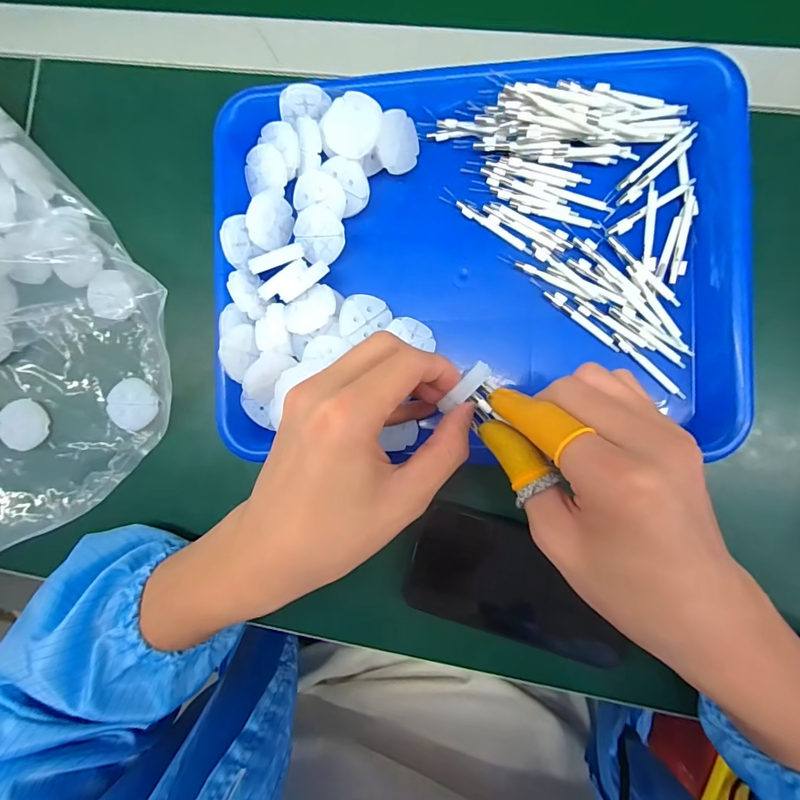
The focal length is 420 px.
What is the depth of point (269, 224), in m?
0.28
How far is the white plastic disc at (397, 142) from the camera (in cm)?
27.2
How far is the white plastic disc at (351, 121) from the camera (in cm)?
25.9
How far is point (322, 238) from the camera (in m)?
0.28
